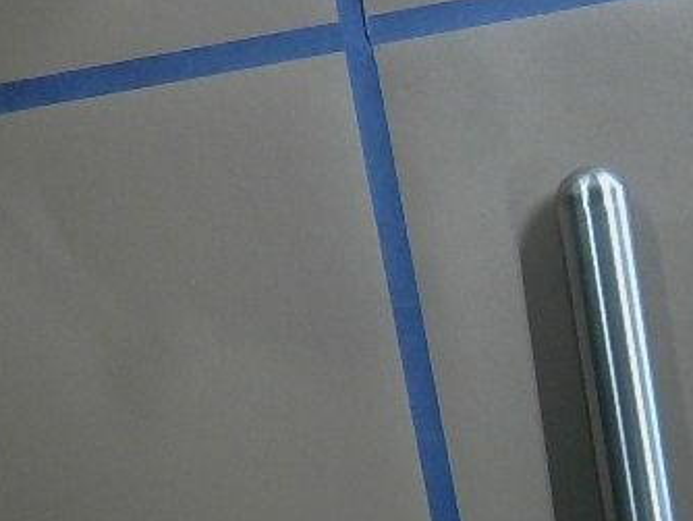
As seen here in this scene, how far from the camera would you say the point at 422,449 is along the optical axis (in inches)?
12.94

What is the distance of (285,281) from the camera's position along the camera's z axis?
329 millimetres

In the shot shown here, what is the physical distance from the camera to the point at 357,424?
32.8cm

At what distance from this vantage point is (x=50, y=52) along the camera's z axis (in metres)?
0.33

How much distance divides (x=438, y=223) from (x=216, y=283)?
7.8 cm

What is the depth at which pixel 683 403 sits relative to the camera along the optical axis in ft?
1.09

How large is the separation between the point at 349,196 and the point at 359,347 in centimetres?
5.2

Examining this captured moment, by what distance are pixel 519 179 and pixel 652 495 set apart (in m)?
0.11

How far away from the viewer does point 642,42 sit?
0.33m

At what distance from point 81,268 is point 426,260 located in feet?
0.38

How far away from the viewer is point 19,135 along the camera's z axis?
0.33 metres

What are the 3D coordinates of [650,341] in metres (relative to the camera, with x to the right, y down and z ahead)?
(0.105, 0.028, 0.331)

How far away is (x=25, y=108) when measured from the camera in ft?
1.07

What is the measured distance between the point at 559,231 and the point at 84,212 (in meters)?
0.16

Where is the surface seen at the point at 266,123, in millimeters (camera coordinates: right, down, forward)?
(-27, -46, 329)

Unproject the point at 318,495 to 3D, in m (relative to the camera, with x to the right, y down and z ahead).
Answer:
(-0.010, 0.081, 0.327)

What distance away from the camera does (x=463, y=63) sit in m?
0.33

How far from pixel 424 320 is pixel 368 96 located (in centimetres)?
7.8
